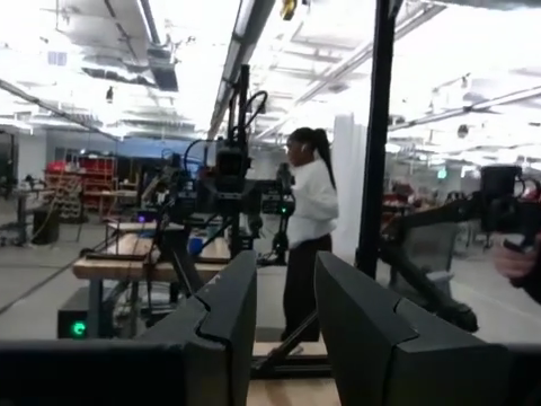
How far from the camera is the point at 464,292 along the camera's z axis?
4553 millimetres

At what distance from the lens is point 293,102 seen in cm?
544.2

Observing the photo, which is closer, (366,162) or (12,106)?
(366,162)

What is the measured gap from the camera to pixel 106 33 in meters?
4.532

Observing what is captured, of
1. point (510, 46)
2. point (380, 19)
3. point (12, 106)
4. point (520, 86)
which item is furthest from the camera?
point (12, 106)

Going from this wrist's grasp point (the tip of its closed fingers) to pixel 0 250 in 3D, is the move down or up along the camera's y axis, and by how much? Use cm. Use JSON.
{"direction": "down", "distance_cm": 65.7}

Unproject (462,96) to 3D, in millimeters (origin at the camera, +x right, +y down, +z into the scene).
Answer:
(2576, -1430, 4968)

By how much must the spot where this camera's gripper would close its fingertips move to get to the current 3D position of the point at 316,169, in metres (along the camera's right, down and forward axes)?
(0.275, -0.226, 2.180)

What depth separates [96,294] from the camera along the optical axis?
1812 mm

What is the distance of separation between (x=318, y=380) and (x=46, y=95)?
241.56 inches

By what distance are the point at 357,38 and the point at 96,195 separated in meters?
4.331

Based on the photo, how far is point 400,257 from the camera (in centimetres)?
102.5

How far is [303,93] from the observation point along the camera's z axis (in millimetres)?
5334

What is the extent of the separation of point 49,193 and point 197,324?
21.292 feet

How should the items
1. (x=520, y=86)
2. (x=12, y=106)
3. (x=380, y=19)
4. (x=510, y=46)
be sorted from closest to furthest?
(x=380, y=19)
(x=510, y=46)
(x=520, y=86)
(x=12, y=106)

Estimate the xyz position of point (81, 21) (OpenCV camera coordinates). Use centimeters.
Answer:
(-228.3, -218.6, 431.3)

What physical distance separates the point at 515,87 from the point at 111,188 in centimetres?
577.5

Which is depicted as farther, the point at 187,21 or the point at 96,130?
the point at 96,130

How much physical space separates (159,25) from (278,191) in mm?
4193

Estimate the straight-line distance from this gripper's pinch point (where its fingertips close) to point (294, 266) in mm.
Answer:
2227

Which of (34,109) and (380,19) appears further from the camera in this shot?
(34,109)

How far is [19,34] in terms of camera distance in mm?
4572

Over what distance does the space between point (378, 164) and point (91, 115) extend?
5719mm

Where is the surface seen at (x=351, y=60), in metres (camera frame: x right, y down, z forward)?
(1.018, -1.809, 4.670)

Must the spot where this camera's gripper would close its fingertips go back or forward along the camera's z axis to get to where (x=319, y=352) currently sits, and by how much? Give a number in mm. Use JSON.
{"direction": "forward", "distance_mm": 831}

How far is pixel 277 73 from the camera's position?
5310 mm

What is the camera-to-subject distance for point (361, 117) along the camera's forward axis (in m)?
4.936
